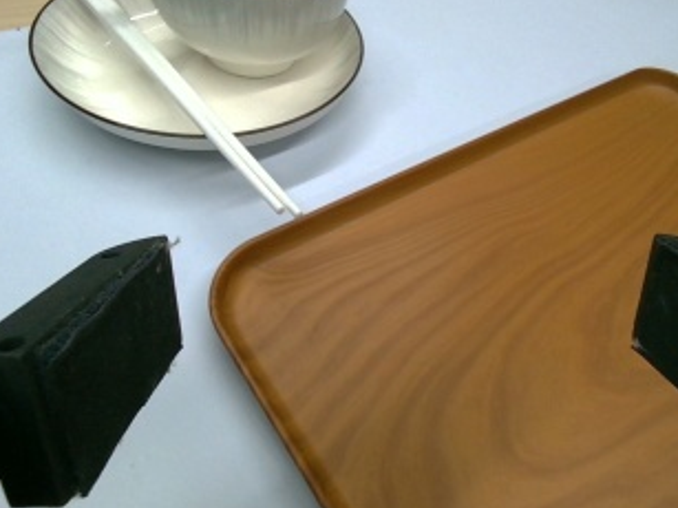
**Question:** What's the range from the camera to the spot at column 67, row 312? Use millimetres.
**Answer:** It's roughly 70 mm from the lens.

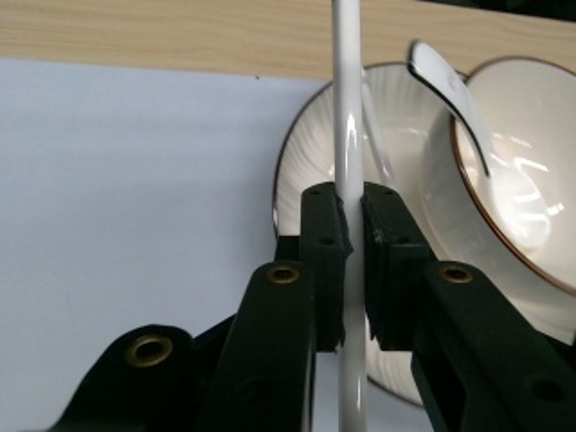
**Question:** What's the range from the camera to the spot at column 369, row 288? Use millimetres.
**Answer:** It's roughly 89 mm from the lens.

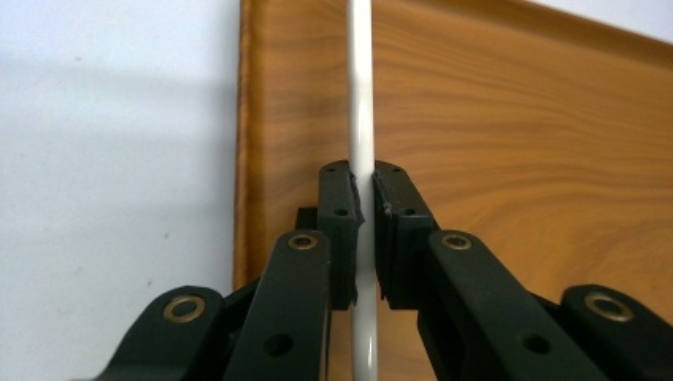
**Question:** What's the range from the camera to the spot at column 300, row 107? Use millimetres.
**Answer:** It's roughly 120 mm from the lens.

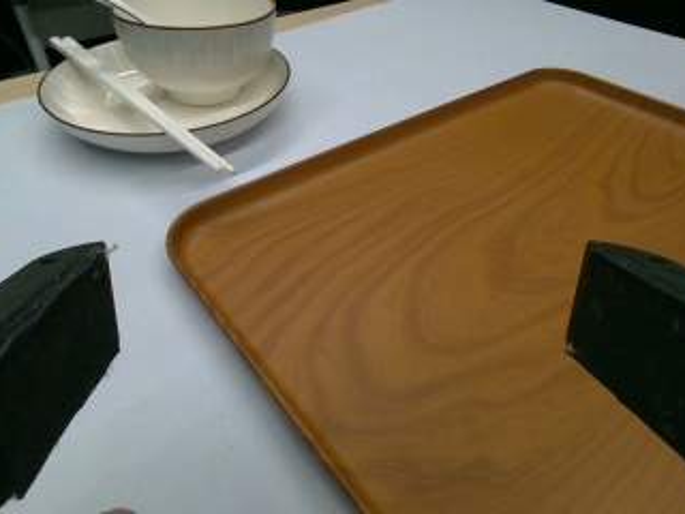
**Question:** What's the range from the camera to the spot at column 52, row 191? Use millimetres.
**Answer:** It's roughly 276 mm from the lens.

